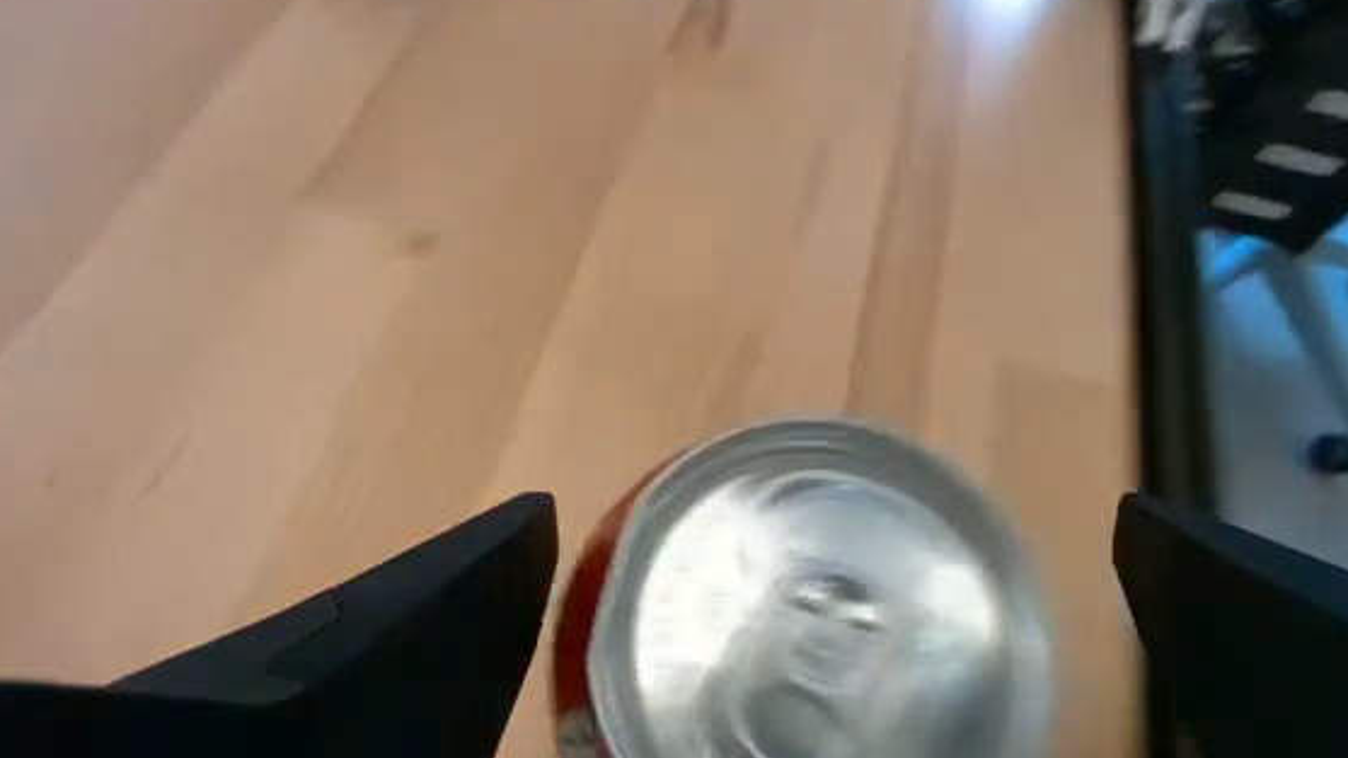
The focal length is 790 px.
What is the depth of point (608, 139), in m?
0.28
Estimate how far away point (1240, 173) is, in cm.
51.0
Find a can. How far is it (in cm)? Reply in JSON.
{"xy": [802, 657], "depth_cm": 8.7}
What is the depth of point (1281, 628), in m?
0.07
